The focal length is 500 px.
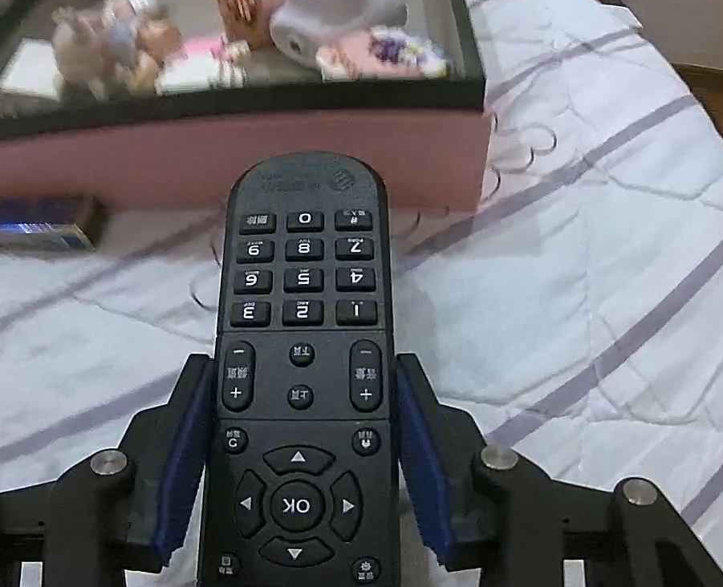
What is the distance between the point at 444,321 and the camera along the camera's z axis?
0.529 feet

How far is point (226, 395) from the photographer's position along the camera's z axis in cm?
10.8

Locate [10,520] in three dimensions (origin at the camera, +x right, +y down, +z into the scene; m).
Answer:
(-0.055, 0.039, 0.060)

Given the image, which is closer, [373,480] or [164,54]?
[373,480]

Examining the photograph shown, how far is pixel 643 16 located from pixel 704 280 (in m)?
1.387

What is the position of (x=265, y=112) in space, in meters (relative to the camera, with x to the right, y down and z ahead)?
(-0.031, -0.059, 0.151)

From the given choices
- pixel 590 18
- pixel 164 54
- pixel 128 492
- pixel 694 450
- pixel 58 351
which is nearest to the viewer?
pixel 128 492

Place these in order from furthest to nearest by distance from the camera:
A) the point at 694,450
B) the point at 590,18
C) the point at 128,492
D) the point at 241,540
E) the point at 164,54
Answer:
the point at 590,18, the point at 164,54, the point at 694,450, the point at 241,540, the point at 128,492

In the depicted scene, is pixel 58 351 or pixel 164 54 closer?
pixel 58 351

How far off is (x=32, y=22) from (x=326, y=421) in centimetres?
34.0

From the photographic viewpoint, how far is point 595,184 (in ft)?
0.607

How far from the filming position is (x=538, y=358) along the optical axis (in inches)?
5.99

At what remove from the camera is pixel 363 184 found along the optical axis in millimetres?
137

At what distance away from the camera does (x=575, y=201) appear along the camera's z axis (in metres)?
0.181

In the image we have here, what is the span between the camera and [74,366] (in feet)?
0.530

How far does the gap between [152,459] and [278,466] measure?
1.24 inches

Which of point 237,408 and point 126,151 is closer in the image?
point 237,408

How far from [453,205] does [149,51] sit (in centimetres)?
16.2

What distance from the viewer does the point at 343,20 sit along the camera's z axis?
0.663 ft

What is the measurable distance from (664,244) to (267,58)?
0.212 meters

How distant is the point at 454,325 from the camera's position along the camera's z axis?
160 millimetres

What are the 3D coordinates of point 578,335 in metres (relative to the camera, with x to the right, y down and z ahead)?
(0.073, 0.015, 0.155)

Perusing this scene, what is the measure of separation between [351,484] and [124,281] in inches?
5.08
